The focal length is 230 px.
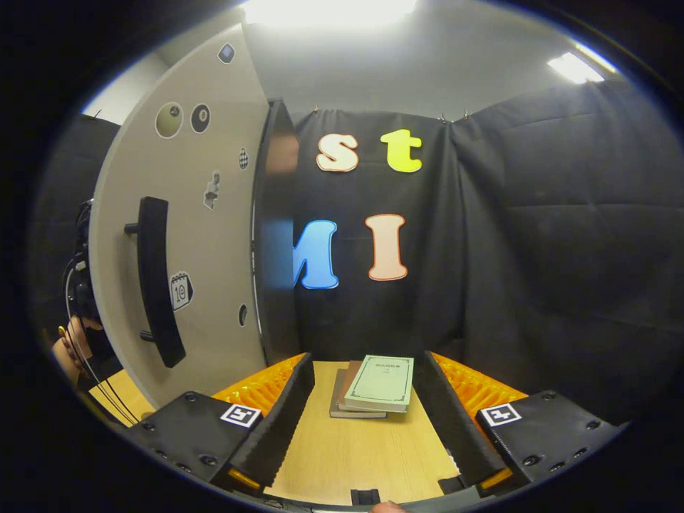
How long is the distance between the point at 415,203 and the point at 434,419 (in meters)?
0.825

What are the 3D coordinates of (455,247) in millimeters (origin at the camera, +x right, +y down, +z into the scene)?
(423, -40, 775)

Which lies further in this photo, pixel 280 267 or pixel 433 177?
pixel 433 177

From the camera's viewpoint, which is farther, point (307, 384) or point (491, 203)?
point (491, 203)

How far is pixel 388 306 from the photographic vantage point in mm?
788

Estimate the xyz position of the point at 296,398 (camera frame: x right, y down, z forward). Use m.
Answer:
(-0.028, 0.089, 0.102)

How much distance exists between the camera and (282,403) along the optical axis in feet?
0.267

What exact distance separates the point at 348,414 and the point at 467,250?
2.432ft

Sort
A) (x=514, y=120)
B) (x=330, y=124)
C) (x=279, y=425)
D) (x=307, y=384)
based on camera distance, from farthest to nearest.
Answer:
1. (x=330, y=124)
2. (x=514, y=120)
3. (x=307, y=384)
4. (x=279, y=425)

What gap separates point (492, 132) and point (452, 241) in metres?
0.577

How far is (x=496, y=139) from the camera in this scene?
638mm

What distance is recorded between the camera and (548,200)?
0.476m

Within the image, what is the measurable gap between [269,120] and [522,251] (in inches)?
32.67

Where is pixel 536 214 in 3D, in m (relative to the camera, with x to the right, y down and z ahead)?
(0.615, -0.160, 0.518)

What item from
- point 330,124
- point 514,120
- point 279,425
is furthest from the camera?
point 330,124

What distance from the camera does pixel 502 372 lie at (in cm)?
53.6

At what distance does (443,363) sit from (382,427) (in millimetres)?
489

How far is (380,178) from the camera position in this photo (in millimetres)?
837

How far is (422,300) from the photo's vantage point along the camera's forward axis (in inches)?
30.61

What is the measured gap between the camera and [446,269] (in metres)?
0.774

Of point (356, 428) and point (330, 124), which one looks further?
point (330, 124)

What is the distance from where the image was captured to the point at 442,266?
2.544ft

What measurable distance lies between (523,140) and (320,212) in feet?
2.806
